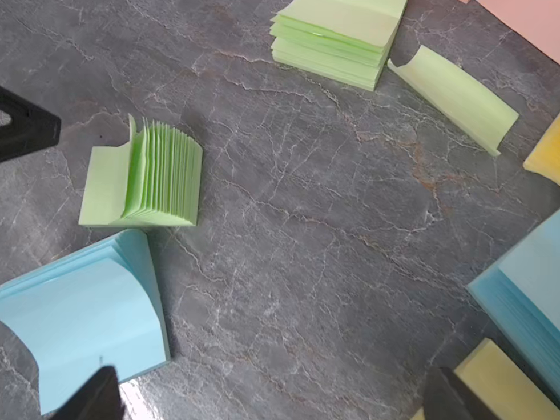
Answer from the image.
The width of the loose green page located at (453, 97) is 3.0 cm.
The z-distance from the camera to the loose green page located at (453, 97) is 26.1 cm.
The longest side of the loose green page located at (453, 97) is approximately 7.7 cm.
